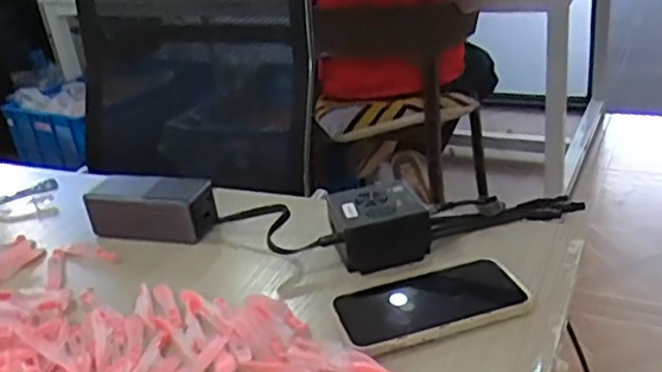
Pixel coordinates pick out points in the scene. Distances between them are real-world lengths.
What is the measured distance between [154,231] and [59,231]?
0.161 metres

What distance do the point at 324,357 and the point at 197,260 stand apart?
0.735 ft

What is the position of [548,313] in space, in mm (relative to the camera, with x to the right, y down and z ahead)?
(161, 94, 506)

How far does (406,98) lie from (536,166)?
823mm

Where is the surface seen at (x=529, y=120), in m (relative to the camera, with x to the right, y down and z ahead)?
(0.769, -0.255, 2.652)

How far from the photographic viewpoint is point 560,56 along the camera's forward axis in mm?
1600

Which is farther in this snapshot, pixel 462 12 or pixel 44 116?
pixel 44 116

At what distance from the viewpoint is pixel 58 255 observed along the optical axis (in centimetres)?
66.4

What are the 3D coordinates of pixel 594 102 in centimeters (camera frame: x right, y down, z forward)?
(104.2, -33.0, 270.5)

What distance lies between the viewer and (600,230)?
2.037 metres

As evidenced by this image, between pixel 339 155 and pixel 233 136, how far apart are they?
35.7 cm

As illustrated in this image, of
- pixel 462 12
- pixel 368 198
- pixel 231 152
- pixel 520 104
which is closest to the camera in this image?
pixel 368 198

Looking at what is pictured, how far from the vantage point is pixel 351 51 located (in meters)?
1.644

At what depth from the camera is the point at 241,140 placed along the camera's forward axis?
1985 mm

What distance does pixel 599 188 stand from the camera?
2168 mm

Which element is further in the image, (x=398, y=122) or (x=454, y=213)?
(x=398, y=122)

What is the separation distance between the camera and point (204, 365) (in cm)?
49.8

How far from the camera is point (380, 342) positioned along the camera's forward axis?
495mm

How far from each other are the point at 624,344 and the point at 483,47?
84.9 cm

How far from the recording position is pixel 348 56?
5.375 ft

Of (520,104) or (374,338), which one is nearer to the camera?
(374,338)

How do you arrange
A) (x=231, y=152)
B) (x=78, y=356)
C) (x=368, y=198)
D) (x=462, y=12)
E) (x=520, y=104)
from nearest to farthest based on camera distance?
(x=78, y=356), (x=368, y=198), (x=462, y=12), (x=231, y=152), (x=520, y=104)

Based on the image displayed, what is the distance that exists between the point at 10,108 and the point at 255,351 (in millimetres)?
2004
